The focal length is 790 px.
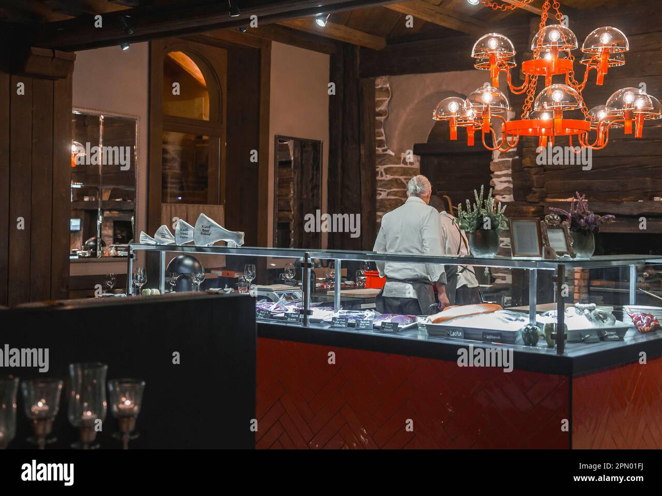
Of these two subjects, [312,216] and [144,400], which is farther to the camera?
[312,216]

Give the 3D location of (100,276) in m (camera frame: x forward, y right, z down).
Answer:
(7.64, -2.23, 0.27)

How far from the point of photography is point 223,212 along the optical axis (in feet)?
30.2

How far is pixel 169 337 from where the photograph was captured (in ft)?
9.01

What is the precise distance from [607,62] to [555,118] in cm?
72

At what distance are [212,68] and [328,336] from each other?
5.81 metres

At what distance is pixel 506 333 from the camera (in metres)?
3.55

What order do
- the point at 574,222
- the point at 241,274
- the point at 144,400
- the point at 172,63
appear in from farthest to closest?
the point at 172,63 > the point at 241,274 > the point at 574,222 > the point at 144,400

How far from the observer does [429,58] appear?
9.27m

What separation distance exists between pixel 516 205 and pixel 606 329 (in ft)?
16.8

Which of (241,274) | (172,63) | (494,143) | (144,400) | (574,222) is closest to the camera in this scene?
(144,400)

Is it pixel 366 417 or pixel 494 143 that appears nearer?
pixel 366 417

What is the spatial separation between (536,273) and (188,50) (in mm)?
6336

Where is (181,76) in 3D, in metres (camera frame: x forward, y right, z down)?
(9.07, -1.72, -1.97)

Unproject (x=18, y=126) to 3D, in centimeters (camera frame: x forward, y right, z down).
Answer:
(601, -238, -92)

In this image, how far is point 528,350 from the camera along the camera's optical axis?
3.41 m

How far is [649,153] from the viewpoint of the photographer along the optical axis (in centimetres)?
776

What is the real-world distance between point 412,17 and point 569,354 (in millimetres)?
6760

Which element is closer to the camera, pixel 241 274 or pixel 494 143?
pixel 241 274

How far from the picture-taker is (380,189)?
9913mm

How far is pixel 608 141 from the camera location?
7968 mm

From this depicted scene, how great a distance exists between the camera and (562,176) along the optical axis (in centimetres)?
827

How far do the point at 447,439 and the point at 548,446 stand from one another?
0.49m
